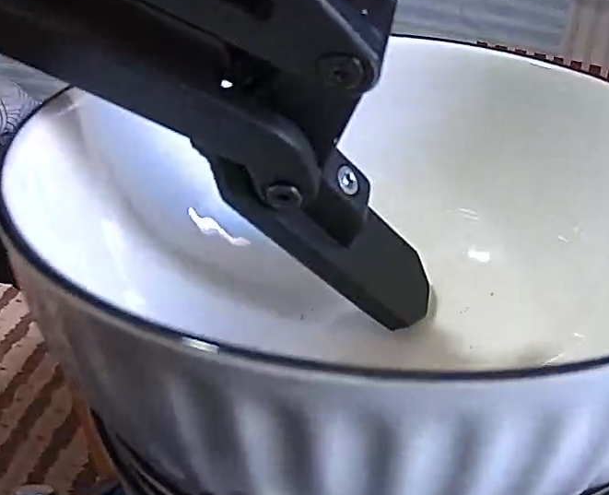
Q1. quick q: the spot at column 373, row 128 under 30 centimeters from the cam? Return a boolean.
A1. True

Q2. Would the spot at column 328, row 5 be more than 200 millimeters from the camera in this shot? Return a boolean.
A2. False

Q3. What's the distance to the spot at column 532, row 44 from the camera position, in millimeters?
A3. 1070

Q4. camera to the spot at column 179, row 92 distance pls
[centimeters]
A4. 9.4

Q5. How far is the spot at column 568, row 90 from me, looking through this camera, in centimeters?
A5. 13.6

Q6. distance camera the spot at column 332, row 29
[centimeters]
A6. 8.7

